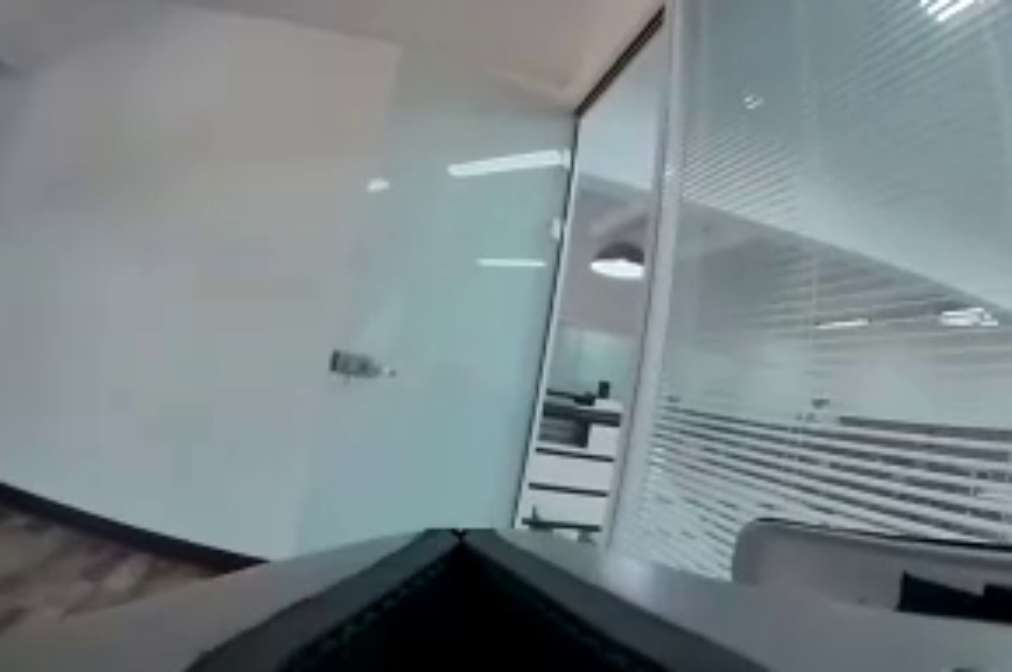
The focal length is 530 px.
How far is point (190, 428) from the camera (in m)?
2.063
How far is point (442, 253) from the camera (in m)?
2.119
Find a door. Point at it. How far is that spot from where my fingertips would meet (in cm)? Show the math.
Where the fingertips would meet: pixel (482, 514), depth: about 11.0 cm
Door: pixel (439, 330), depth: about 209.0 cm
Ahead = object depth - fingertip depth = 209.0 - 11.0 = 198.0 cm
Right of the fingertips: about -3.5 cm
Down from the fingertips: about 18.1 cm
Total distance = sqrt(ahead^2 + right^2 + down^2) = sqrt(198.0^2 + (-3.5)^2 + 18.1^2) = 198.9 cm
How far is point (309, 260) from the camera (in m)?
2.226
